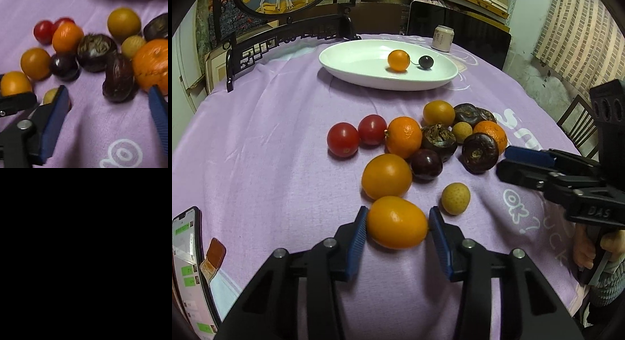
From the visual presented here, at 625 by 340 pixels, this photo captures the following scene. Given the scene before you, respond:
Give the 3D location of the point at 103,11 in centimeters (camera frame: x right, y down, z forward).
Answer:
(2.5, -9.7, 23.1)

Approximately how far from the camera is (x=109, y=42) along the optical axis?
169 mm

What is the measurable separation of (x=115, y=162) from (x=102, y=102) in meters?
0.055

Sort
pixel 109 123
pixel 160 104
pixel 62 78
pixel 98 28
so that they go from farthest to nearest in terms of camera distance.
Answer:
pixel 98 28 > pixel 62 78 > pixel 109 123 > pixel 160 104

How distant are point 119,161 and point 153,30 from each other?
0.118 m

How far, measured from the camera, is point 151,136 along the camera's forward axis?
127mm

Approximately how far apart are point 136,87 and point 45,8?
23.3 cm

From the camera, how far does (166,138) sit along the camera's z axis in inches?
3.26

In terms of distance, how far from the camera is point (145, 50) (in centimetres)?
13.1

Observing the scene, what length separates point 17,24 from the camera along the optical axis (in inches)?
12.46

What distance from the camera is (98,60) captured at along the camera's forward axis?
0.550 ft

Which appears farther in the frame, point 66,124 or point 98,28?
point 98,28

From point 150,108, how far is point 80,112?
6.7cm

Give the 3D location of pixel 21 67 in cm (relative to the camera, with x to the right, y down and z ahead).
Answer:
(-7.0, -1.6, 19.6)

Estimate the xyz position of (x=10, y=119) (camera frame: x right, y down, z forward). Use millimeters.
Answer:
(-84, 43, 194)

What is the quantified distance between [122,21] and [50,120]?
0.119 metres

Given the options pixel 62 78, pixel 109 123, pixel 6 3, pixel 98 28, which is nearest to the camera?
pixel 109 123

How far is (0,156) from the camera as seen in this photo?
0.252 feet

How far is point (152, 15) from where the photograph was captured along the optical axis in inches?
7.45

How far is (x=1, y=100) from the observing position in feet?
0.516

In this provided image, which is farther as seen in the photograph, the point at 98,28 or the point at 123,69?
the point at 98,28

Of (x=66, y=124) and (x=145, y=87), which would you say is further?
(x=66, y=124)
